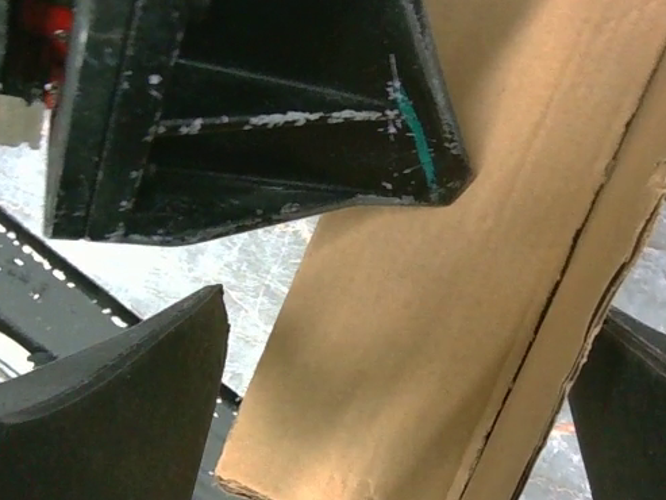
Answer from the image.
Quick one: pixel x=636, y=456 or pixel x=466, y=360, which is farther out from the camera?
Pixel x=466, y=360 is farther.
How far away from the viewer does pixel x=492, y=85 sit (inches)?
5.4 in or so.
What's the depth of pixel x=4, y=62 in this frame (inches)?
The camera is 3.2 in from pixel x=4, y=62.
